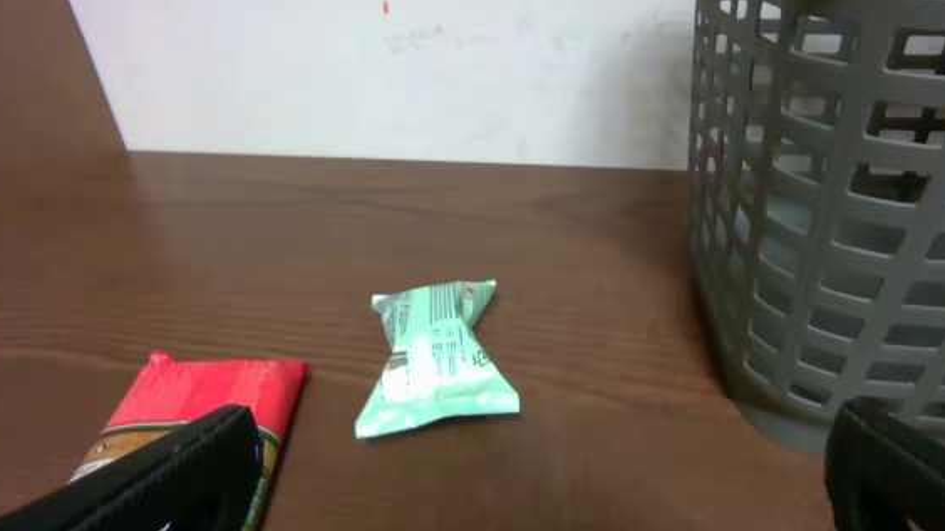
| TCP to the mint-green packet seen at x=443, y=381 along tool axis | 0.164 m. |
| gripper tip distance to the dark grey basket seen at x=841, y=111 | 0.169 m. |
| fingertip distance (the red packet seen at x=180, y=389) | 0.278 m. |
| lateral correction for the mint-green packet seen at x=443, y=381 | 0.039 m to the left. |
